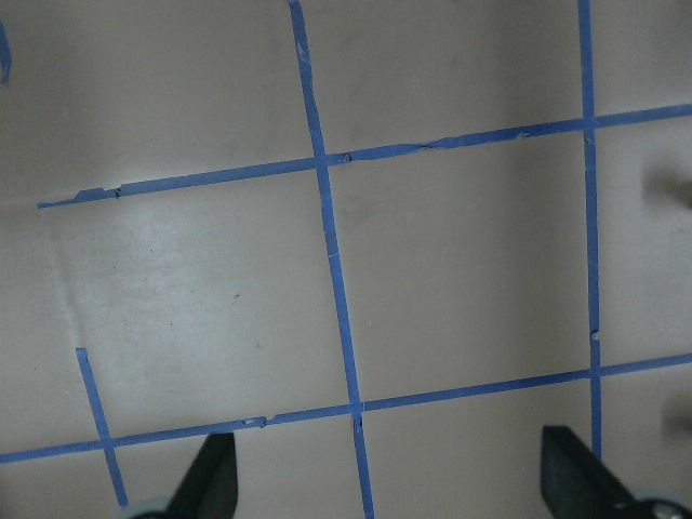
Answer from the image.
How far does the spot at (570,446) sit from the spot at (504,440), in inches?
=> 16.3 inches.
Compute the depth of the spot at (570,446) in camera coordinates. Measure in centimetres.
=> 13.0 centimetres.
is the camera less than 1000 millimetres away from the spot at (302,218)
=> Yes.
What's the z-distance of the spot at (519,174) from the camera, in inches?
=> 17.7 inches.
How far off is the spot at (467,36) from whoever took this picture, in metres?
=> 0.421 metres.
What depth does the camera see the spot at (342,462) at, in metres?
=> 0.506 metres.
